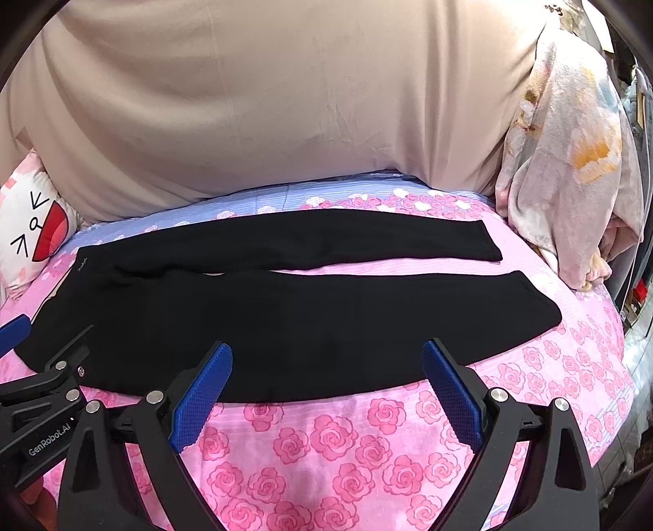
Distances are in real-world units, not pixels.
**Now find how far pixel x=393, y=94 is from pixel x=129, y=175.**
66.1 cm.

**Now find how far pixel x=275, y=194 is from pixel x=399, y=149.**
32.6 cm.

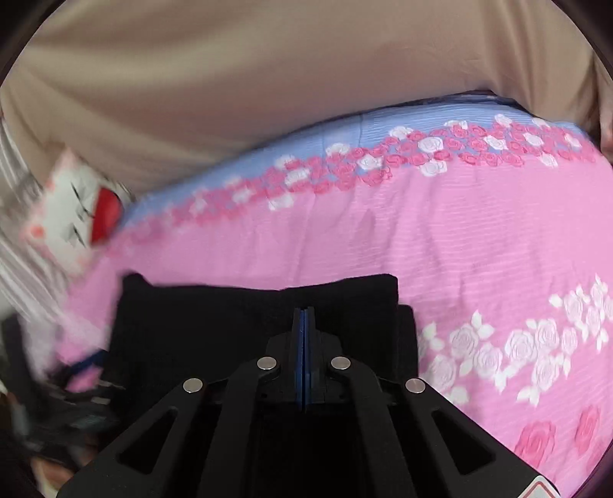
**Now find how far pixel x=292, y=240 is from pixel x=474, y=99.**
43.8 cm.

**Now find how far pixel x=136, y=188 is from pixel x=126, y=221.**
9.8 cm.

